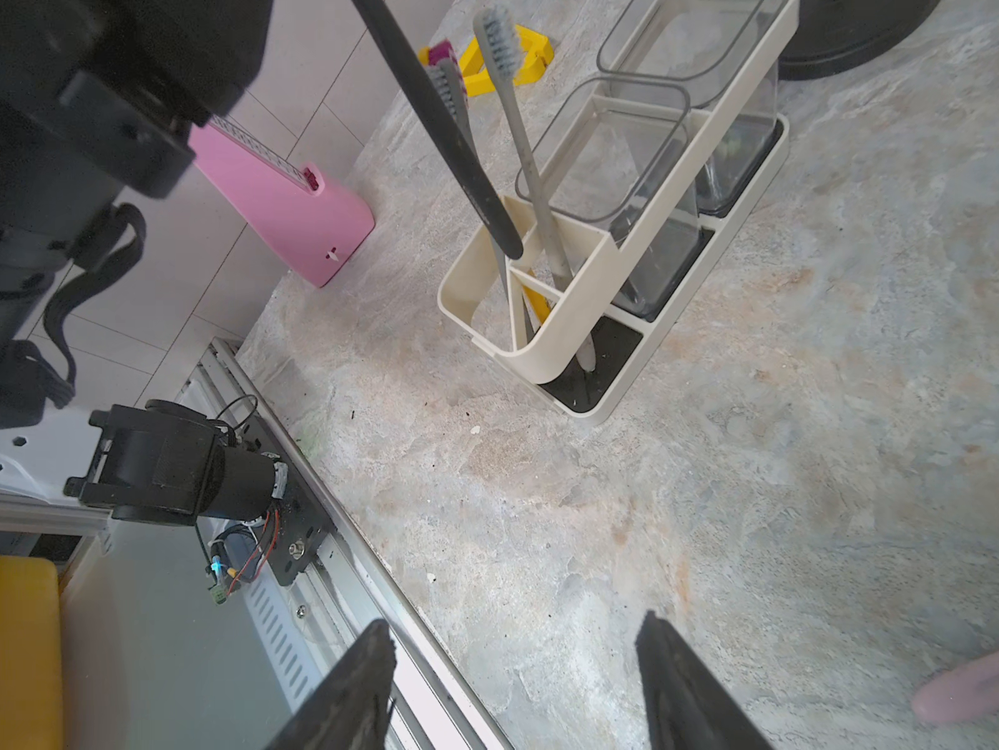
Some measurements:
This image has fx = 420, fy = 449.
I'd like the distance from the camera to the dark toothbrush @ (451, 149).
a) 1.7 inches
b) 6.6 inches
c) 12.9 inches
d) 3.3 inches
b)
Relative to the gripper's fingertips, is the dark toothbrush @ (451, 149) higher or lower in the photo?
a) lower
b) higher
b)
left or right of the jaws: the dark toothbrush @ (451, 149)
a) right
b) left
b)
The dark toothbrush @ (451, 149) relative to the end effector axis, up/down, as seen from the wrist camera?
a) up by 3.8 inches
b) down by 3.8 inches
a)
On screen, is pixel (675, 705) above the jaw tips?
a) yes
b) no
b)
